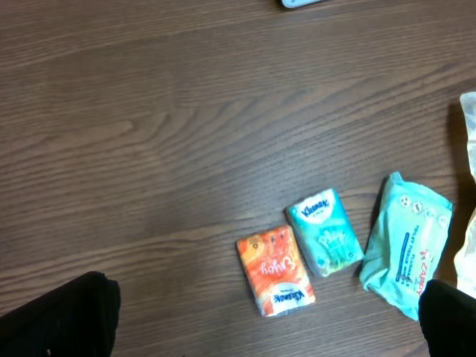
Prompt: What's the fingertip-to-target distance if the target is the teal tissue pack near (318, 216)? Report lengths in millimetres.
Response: roughly 213 millimetres

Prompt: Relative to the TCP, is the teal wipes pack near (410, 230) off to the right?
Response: yes

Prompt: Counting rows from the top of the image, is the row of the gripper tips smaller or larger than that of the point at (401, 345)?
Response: smaller

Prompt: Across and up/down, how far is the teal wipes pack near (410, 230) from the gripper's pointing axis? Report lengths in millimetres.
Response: 140 millimetres right and 113 millimetres down

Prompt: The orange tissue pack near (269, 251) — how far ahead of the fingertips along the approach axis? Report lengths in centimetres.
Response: roughly 16.3 centimetres

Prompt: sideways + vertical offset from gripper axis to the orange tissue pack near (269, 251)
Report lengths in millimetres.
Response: 2 millimetres right and 116 millimetres down

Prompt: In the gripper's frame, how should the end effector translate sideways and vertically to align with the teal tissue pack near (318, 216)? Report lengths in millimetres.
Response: 47 millimetres right and 93 millimetres down

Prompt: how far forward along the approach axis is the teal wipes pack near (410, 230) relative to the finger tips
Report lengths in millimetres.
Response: roughly 190 millimetres

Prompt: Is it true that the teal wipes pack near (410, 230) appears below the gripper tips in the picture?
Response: no

